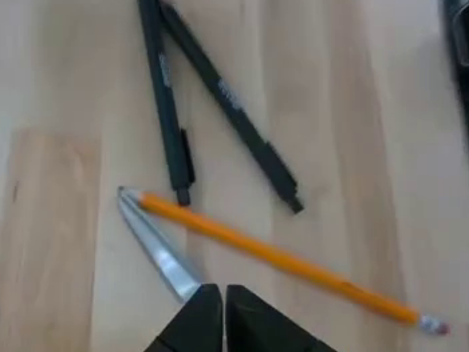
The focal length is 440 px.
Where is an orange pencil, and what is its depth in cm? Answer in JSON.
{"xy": [161, 208], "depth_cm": 22.0}
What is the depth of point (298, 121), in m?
0.26
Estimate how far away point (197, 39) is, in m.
0.26
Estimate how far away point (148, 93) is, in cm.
24.6
